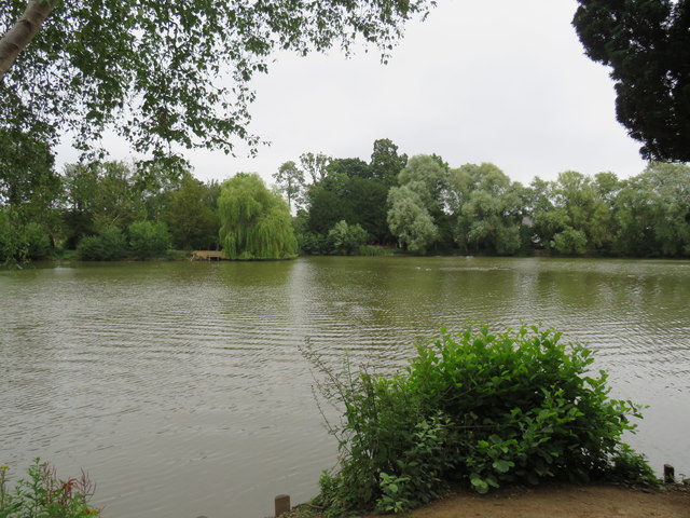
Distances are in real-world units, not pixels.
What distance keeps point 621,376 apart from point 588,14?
221 inches

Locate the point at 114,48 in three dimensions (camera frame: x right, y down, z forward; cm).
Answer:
(-258, -236, 507)

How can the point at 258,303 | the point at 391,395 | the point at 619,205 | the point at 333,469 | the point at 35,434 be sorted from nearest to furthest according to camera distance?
1. the point at 391,395
2. the point at 333,469
3. the point at 35,434
4. the point at 258,303
5. the point at 619,205

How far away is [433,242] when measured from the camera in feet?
182

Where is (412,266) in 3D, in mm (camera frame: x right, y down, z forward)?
(5571, 579, 37344)

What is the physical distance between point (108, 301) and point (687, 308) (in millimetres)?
20226

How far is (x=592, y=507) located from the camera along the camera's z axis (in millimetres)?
2912

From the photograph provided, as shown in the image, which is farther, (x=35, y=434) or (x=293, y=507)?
(x=35, y=434)

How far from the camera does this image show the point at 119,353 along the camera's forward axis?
9.62 meters

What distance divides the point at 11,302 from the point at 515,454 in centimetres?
1941

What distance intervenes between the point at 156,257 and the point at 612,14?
52.6 metres

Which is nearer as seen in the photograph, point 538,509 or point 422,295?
point 538,509

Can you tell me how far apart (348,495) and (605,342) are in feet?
29.0

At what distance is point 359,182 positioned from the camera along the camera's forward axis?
66.3 meters

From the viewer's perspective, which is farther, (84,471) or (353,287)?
(353,287)

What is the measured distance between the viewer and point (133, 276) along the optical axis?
2845 centimetres

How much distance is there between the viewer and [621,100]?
16.5 feet

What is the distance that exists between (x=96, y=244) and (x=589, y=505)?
173 feet

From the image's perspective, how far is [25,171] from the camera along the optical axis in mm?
5691

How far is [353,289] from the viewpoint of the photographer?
20734mm

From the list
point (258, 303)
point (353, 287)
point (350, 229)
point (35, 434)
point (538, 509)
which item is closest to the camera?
point (538, 509)

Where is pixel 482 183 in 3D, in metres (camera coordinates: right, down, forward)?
(16.48, -8.98, 54.16)

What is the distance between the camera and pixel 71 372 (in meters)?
8.23
